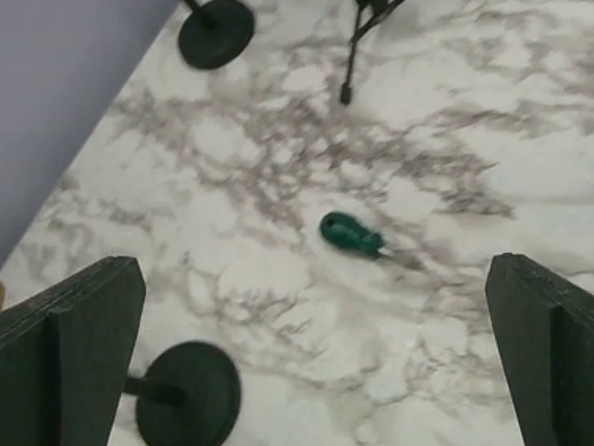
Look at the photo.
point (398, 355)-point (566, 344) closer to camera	point (566, 344)
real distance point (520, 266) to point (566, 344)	0.03 m
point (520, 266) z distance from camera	0.12 m
